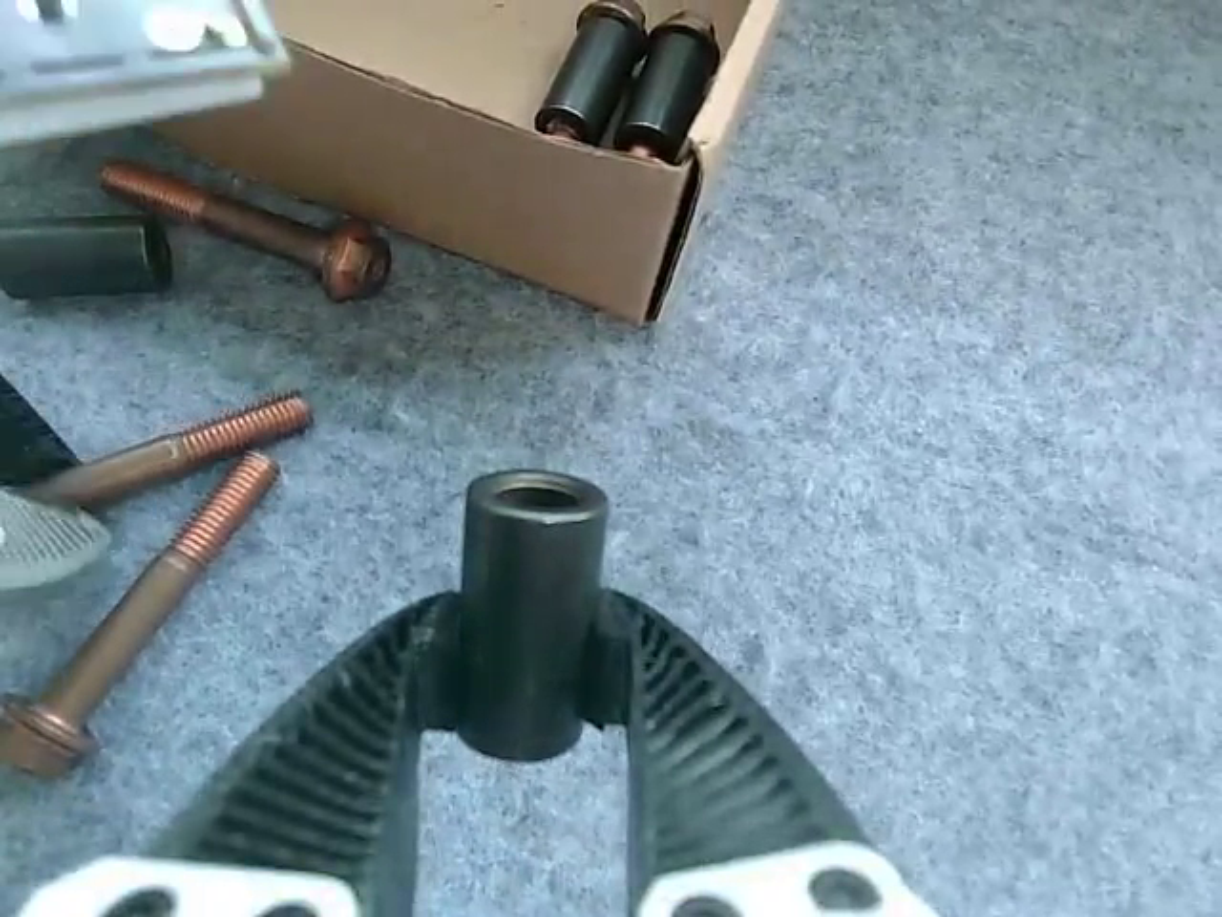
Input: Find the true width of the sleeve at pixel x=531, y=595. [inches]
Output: 0.7in
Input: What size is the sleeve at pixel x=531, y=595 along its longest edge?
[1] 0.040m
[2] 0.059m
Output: 1
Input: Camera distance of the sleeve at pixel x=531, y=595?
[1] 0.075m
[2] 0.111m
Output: 2
